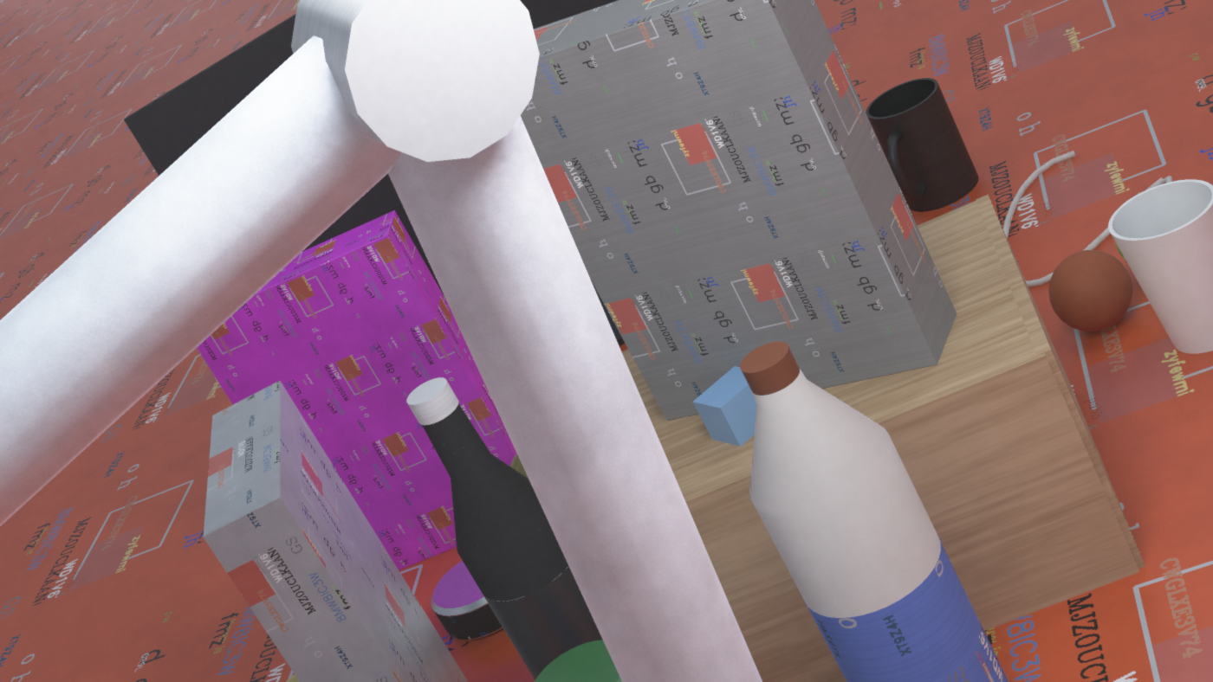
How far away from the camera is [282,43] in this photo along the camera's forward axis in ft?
6.251

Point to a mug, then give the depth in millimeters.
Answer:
(923, 144), 1932 millimeters

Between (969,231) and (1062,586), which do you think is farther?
(969,231)

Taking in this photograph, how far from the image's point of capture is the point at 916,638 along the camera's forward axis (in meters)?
1.185

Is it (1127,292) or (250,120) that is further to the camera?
(1127,292)

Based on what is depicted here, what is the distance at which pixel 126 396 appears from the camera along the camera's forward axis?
34.37 inches

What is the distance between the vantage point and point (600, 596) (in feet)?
3.179

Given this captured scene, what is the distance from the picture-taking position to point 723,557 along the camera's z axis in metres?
1.353

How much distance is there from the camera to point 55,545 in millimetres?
2265

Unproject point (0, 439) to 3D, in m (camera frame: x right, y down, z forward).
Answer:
(-0.253, 0.041, 0.853)

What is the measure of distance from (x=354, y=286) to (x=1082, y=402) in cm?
60.1

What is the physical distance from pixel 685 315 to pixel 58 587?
104.2 cm

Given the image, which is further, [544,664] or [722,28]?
[544,664]

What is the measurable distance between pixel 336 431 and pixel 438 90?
0.958m

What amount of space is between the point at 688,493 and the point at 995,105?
91.0 centimetres

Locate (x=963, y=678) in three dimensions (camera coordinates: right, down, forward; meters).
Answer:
(0.211, 0.199, 1.205)

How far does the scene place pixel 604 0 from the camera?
2029 millimetres

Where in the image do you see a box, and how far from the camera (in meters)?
[731, 194], 1.314 meters

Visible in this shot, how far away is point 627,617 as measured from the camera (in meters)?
0.969
